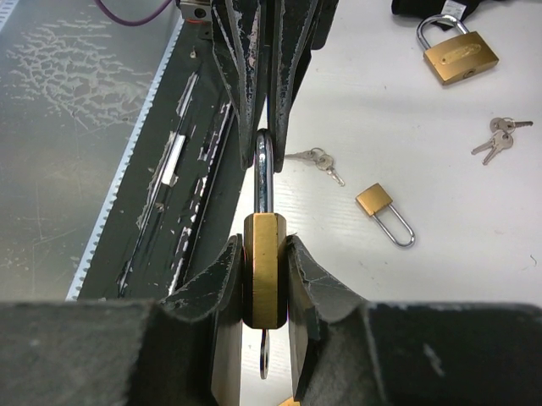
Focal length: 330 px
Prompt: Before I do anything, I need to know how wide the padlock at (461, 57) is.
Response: The breadth of the padlock at (461, 57) is about 6.8 cm.

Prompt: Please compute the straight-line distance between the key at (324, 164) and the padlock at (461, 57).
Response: distance from the key at (324, 164) to the padlock at (461, 57) is roughly 20.6 cm

